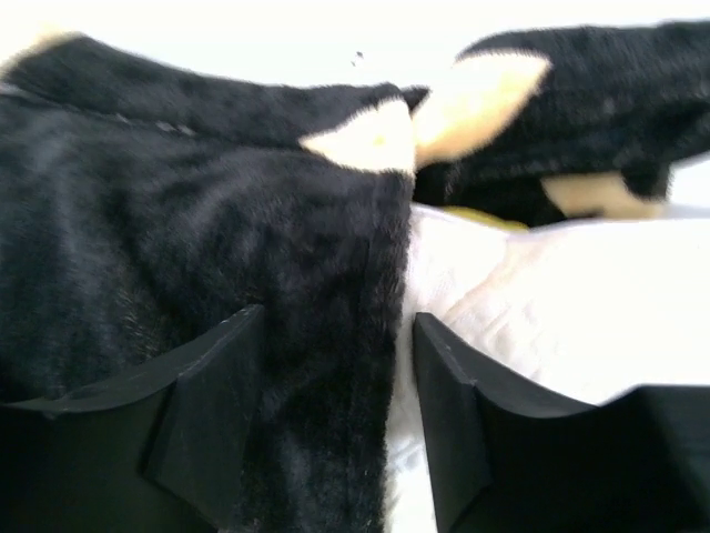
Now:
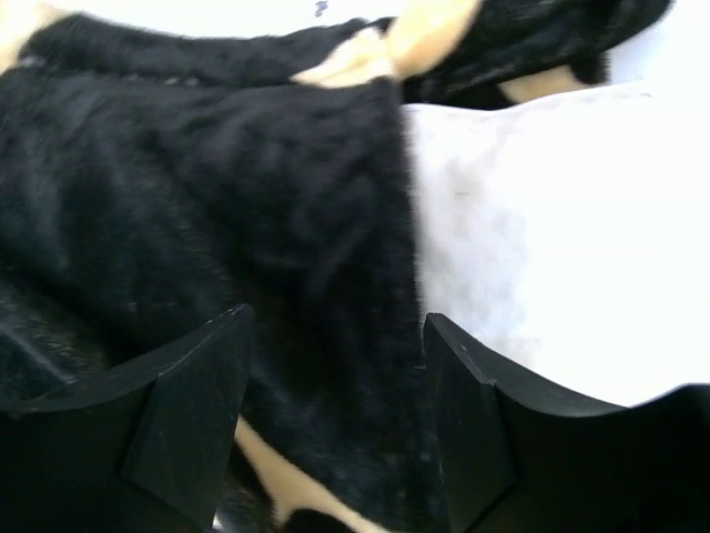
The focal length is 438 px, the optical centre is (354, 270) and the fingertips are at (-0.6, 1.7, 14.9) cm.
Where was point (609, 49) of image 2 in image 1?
[674, 164]
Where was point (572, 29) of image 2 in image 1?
[633, 139]
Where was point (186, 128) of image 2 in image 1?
[162, 193]
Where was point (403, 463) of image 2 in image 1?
out of view
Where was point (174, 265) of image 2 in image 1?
[113, 356]
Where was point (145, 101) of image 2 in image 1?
[124, 151]
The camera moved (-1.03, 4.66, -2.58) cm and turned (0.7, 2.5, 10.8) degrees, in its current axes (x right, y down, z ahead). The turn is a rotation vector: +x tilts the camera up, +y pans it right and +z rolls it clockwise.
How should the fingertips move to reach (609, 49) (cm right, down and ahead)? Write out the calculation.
In image 1: (674, 164)
Lens distortion: small
With the camera's turn undone = (674, 164) rotated by (-0.7, -2.5, -10.8) degrees = (621, 118)
Parallax in y = 118 − 49 = 69 px
Pixels from centre = 118 − 270 = -152 px
Depth = (focal length × move down − pixels from centre × move ahead) ÷ parallax = (438 × 4.66 − (-152) × (-2.58)) ÷ 69 = (2041.08 − 392.16) ÷ 69 = 1648.92 ÷ 69 = 23.9 cm
Right of the camera ≈ 14.1 cm
Down from the camera ≈ -12.3 cm
From the fingertips = (right, down, depth) − fingertips = (14.1, -12.3, 23.9) − (-0.6, 1.7, 14.9) = (14.7, -14.0, 9.0) cm
Between the fingers? no
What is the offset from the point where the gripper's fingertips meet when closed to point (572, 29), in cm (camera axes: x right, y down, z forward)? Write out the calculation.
In image 1: (633, 139)
Lens distortion: small
With the camera's turn undone = (633, 139) rotated by (-0.7, -2.5, -10.8) degrees = (578, 101)
Parallax in y = 101 − 29 = 72 px
Pixels from centre = 101 − 270 = -169 px
Depth = (focal length × move down − pixels from centre × move ahead) ÷ parallax = (438 × 4.66 − (-169) × (-2.58)) ÷ 72 = (2041.08 − 436.02) ÷ 72 = 1605.06 ÷ 72 = 22.3 cm
Right of the camera ≈ 11.3 cm
Down from the camera ≈ -12.5 cm
From the fingertips = (right, down, depth) − fingertips = (11.3, -12.5, 22.3) − (-0.6, 1.7, 14.9) = (11.9, -14.2, 7.4) cm
Between the fingers? no
